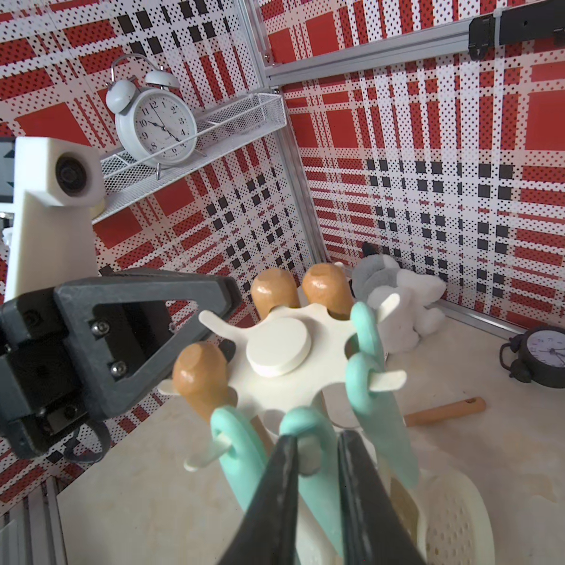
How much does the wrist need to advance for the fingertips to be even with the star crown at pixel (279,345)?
about 0.045m
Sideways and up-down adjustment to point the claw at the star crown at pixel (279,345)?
0.016m to the left, then 0.004m up
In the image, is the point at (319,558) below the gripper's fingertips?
yes
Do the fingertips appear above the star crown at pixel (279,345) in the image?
no
